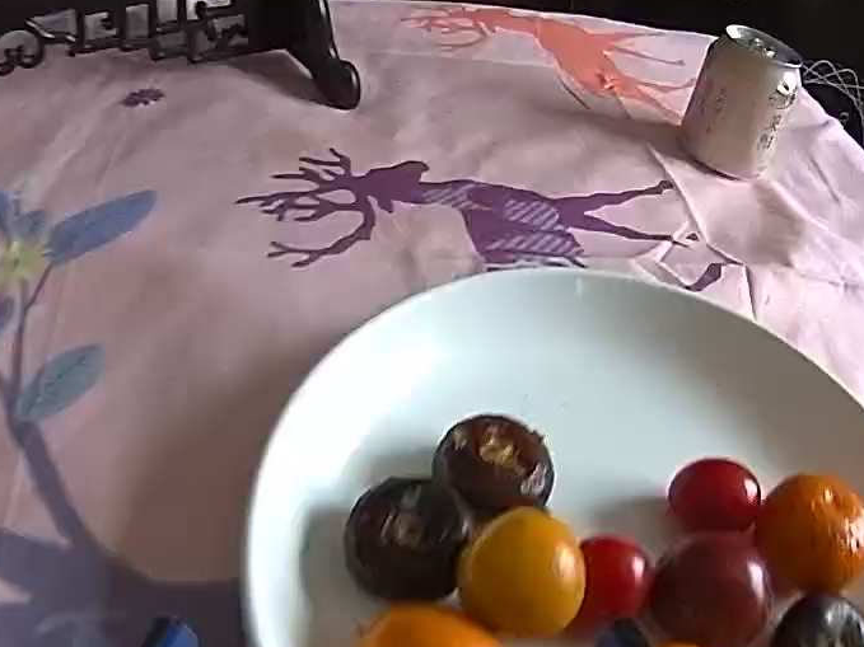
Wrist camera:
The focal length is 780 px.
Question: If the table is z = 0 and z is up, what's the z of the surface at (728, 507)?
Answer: 2.5 cm.

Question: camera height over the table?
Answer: 22.2 cm.

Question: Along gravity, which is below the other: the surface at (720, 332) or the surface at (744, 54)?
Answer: The surface at (720, 332).

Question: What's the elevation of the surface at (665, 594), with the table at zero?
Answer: 2.5 cm.

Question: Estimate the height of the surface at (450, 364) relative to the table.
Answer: 1.7 cm.

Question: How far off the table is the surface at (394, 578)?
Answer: 2.1 cm.

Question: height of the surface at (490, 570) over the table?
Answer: 4.1 cm.

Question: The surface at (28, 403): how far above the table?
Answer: 0.0 cm.

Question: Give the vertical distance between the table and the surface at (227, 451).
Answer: 0.0 cm.

